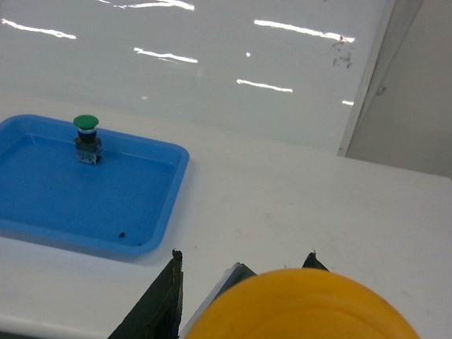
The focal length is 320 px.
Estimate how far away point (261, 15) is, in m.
0.64
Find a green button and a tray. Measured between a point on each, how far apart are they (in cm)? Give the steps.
Green button: at (85, 122), depth ≈ 49.1 cm
Tray: at (118, 211), depth ≈ 46.1 cm
Gap in the image plane ≈ 15.1 cm
Depth gap = 49.1 − 46.1 = 3.0 cm
Total distance = √(gap in the image plane² + depth gap²) = √(15.1² + 3.0²) = 15.4 cm
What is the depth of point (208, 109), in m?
0.71
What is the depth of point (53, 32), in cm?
65.7
